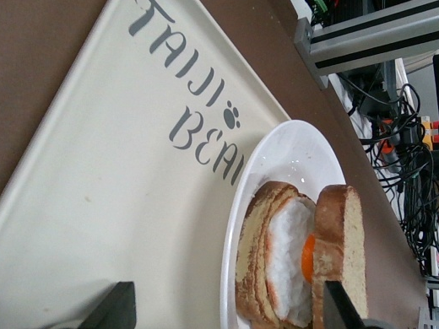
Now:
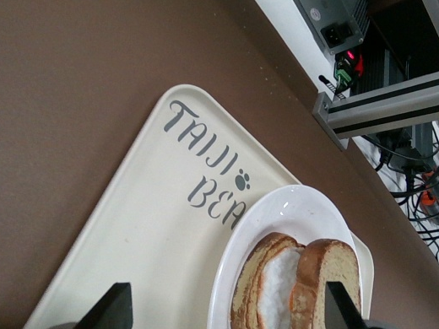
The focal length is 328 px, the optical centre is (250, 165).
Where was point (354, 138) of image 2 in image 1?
[330, 77]
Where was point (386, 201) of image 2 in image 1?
[357, 148]
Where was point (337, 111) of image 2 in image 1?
[320, 41]
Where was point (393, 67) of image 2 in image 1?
out of view
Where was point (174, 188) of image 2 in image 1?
[149, 121]
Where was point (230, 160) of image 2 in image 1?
[217, 88]
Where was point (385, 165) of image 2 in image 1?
[356, 110]
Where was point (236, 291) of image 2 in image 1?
[238, 257]
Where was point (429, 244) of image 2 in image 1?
[386, 191]
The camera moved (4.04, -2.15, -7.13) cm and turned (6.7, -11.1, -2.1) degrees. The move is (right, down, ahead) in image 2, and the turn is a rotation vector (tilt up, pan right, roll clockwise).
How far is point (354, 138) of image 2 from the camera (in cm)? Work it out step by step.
In image 1: (330, 77)
Lens distortion: small
Corrected for the turn = (330, 77) rotated by (-6.7, 11.1, 2.1) degrees = (401, 117)
Parallax in x = 401 - 354 = 47 px
Pixels from centre = 401 - 250 = 151 px
Depth = (focal length × move right - pixels from centre × move ahead) / parallax = (328 × 4.04 - 151 × (-7.13)) / 47 = (1325.12 - (-1076.63)) / 47 = 2401.75 / 47 = 51.1 cm
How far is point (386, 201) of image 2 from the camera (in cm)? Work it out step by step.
In image 1: (357, 148)
Lens distortion: small
Corrected for the turn = (357, 148) rotated by (-6.7, 11.1, 2.1) degrees = (433, 192)
Parallax in x = 433 - 386 = 47 px
Pixels from centre = 433 - 250 = 183 px
Depth = (focal length × move right - pixels from centre × move ahead) / parallax = (328 × 4.04 - 183 × (-7.13)) / 47 = (1325.12 - (-1304.79)) / 47 = 2629.91 / 47 = 56.0 cm
